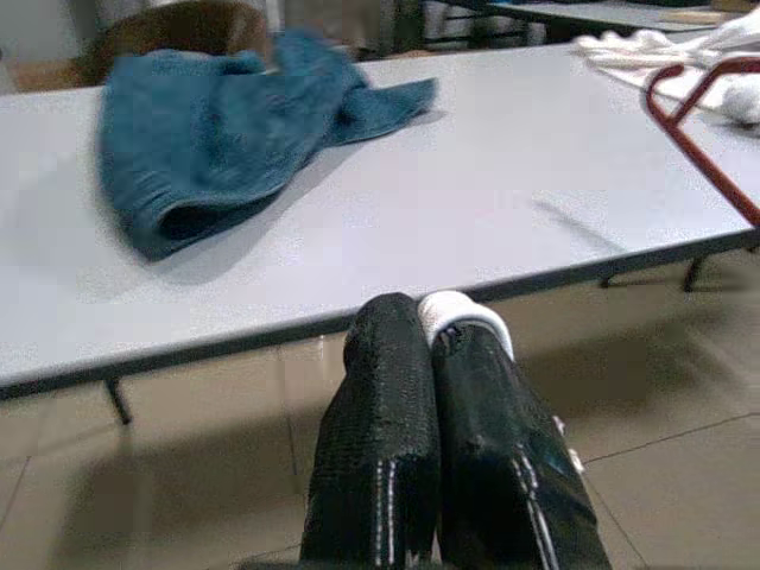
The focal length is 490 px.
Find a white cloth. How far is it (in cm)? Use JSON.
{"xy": [442, 309], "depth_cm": 8.6}
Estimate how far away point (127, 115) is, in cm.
34.7
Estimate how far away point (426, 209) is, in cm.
35.1
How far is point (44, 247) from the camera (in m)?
0.32
